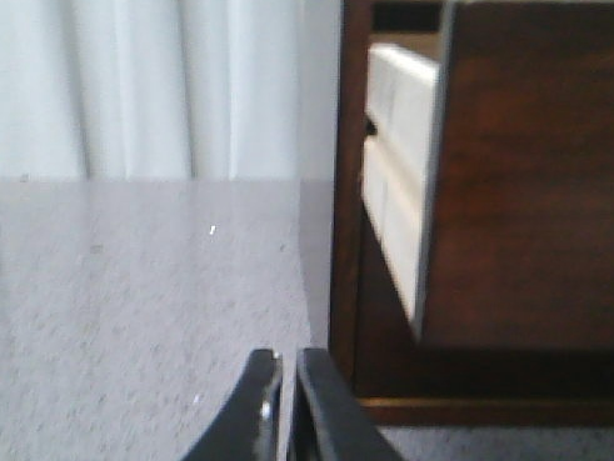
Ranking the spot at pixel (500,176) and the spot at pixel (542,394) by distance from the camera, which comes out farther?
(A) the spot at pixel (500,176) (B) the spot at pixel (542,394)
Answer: (B) the spot at pixel (542,394)
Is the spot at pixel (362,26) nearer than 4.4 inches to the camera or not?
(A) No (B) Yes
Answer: (A) No
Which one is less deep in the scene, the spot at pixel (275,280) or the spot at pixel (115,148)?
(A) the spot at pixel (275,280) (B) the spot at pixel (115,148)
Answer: (A) the spot at pixel (275,280)
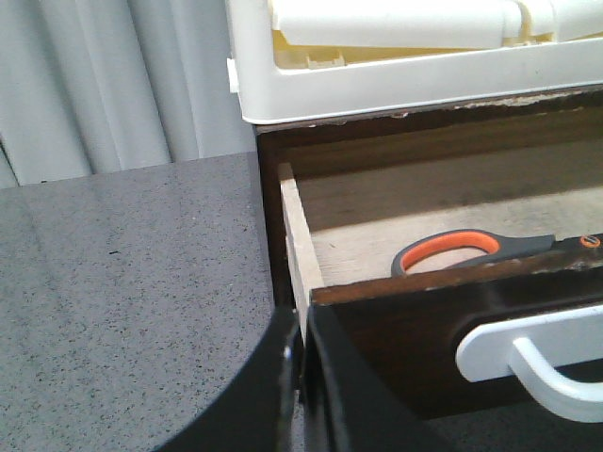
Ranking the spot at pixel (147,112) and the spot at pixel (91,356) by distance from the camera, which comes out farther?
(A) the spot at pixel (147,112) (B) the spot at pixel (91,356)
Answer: (A) the spot at pixel (147,112)
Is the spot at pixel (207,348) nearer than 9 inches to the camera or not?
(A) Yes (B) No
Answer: (B) No
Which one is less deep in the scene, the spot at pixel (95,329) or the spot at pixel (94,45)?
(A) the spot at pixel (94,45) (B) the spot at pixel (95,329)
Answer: (B) the spot at pixel (95,329)
